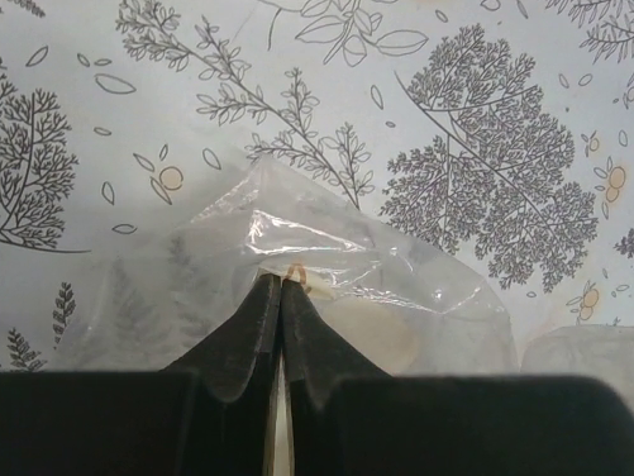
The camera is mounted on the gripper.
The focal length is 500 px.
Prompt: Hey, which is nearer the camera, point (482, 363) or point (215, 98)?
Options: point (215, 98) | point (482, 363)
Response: point (215, 98)

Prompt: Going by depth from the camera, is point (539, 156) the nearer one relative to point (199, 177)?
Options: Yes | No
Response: No

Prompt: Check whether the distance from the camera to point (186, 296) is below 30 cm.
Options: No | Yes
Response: Yes

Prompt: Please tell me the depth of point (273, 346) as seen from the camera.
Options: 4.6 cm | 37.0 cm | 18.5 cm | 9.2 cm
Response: 9.2 cm

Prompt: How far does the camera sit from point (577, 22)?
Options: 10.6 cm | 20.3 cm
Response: 20.3 cm

